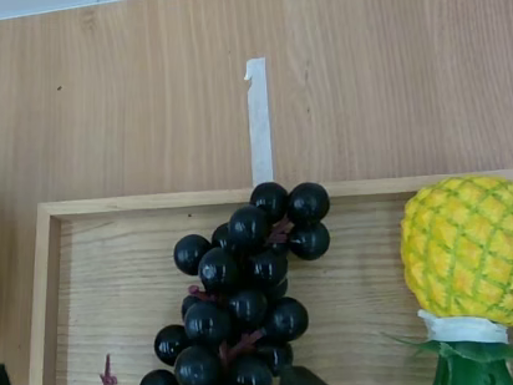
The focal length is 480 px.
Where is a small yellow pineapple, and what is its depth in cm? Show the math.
Pixel: (475, 248)
Endpoints: (463, 315), (483, 176)
Span in pixels = √((483 - 463)² + (315 - 176)²) = 140 px
Physical span ≈ 6.0 cm
Depth = focal length · physical span / span in pixels = 480 · 6.0 / 140 = 20.6 cm
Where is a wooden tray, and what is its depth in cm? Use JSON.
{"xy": [110, 285], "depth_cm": 28.0}
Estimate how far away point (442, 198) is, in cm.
20.9
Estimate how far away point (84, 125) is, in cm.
31.4
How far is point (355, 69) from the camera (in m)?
0.288
